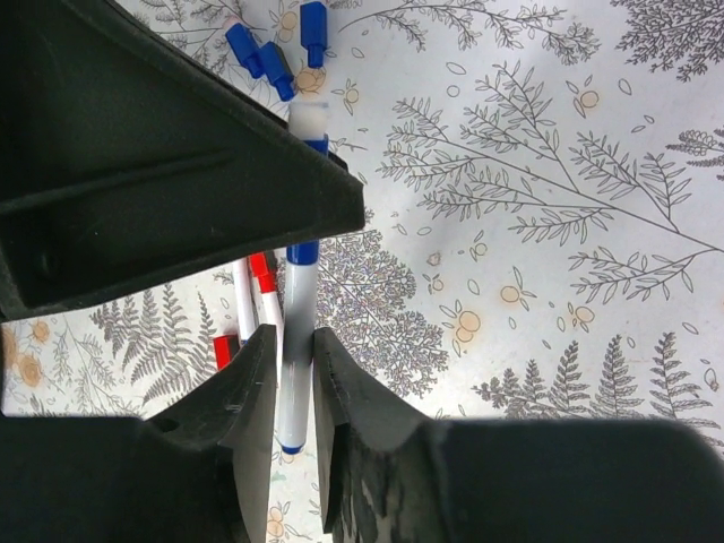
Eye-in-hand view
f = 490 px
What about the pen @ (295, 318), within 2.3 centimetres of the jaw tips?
Yes

